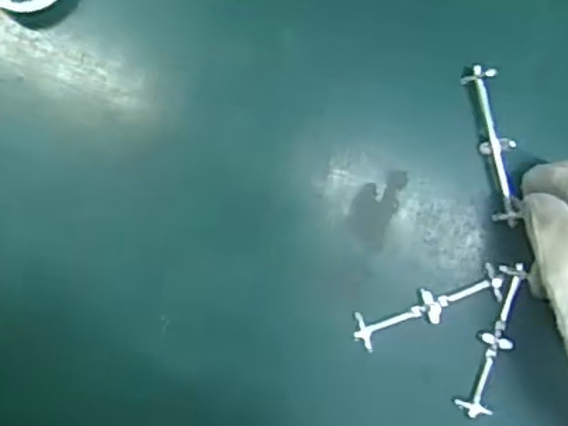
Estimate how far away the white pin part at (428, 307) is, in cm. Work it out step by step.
Endpoints: (353, 335), (504, 280)
Real size ≈ 7.2 cm
Size in pixels = √((504 - 353)² + (335 - 280)²) = 161 px
Focal length ≈ 810 px
Depth = focal length × real size / size in pixels = 810 × 7.2 / 161 = 36.2 cm
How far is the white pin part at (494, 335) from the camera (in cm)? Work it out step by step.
Endpoints: (518, 262), (469, 418)
Real size ≈ 7.4 cm
Size in pixels = √((518 - 469)² + (418 - 262)²) = 164 px
Depth = focal length × real size / size in pixels = 810 × 7.4 / 164 = 36.5 cm
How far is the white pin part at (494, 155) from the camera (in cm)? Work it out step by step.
Endpoints: (477, 64), (514, 226)
Real size ≈ 7.5 cm
Size in pixels = √((514 - 477)² + (226 - 64)²) = 166 px
Depth = focal length × real size / size in pixels = 810 × 7.5 / 166 = 36.6 cm
